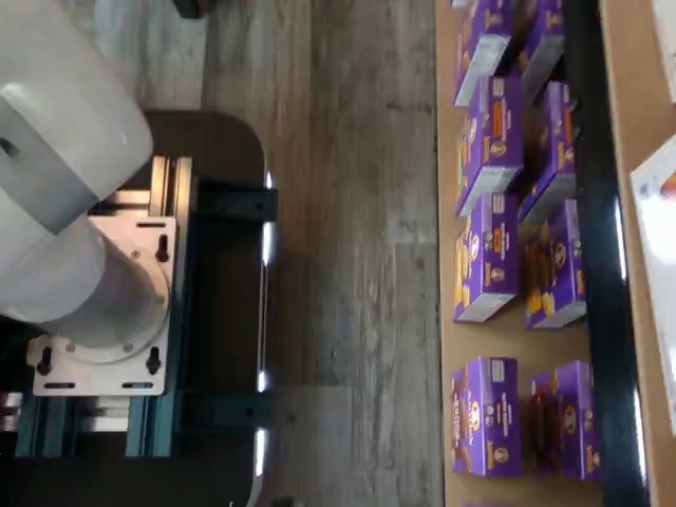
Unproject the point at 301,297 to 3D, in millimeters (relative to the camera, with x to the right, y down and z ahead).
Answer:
(-77, 55, 1077)

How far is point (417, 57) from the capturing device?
1.222 meters

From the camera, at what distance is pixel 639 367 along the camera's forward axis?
331 millimetres

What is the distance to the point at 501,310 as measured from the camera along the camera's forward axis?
0.997 m

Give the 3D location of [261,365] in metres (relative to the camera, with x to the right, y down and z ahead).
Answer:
(-0.099, 0.117, 0.740)

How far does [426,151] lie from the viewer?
3.809ft

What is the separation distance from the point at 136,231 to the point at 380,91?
26.06 inches

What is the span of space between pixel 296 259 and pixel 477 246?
0.365m

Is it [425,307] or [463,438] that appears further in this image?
[425,307]

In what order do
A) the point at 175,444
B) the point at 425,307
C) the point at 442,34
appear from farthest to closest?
the point at 442,34
the point at 425,307
the point at 175,444

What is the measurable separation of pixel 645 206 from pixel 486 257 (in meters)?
0.482

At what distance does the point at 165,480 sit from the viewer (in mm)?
677

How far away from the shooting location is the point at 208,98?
118.7cm

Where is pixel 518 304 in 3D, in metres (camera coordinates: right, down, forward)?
(0.267, 0.062, 0.996)

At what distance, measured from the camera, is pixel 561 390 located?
828mm

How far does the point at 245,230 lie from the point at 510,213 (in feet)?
1.133

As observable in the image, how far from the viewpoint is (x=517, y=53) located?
1.045 meters

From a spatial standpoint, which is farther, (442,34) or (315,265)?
(442,34)

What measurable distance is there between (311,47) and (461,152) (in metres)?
0.407

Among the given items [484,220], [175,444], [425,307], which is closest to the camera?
[175,444]

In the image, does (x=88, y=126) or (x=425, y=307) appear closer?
(x=88, y=126)

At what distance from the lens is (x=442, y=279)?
1.023 m

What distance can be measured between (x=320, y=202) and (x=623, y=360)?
0.818m
